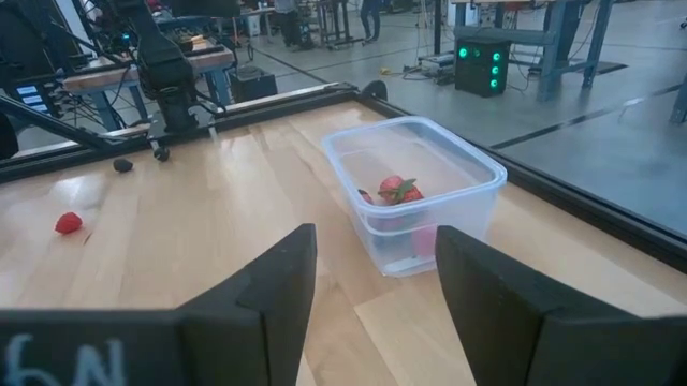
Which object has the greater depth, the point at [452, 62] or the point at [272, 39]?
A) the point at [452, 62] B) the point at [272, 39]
B) the point at [272, 39]
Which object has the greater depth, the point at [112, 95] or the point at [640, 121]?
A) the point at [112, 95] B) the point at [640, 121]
B) the point at [640, 121]
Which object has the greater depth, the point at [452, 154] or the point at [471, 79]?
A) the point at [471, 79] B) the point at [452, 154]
A) the point at [471, 79]
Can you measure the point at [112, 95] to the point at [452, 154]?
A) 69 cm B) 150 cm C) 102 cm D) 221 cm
D) 221 cm
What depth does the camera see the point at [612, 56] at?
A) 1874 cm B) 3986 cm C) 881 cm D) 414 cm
D) 414 cm
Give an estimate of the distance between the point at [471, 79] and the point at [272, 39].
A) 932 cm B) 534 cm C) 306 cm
C) 306 cm
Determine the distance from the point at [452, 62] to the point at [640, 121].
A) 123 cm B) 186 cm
B) 186 cm
